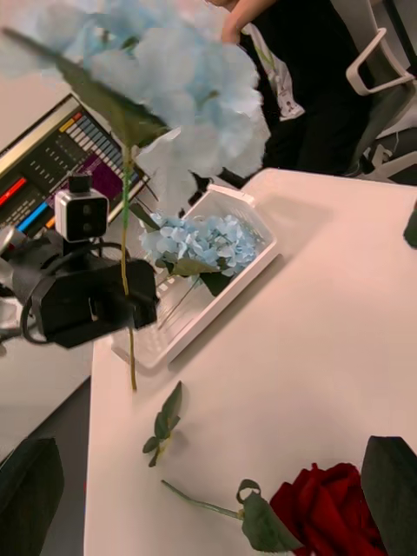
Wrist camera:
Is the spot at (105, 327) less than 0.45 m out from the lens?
yes

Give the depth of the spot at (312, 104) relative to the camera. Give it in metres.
about 1.298 m

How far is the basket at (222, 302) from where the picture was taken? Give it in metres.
about 0.606 m

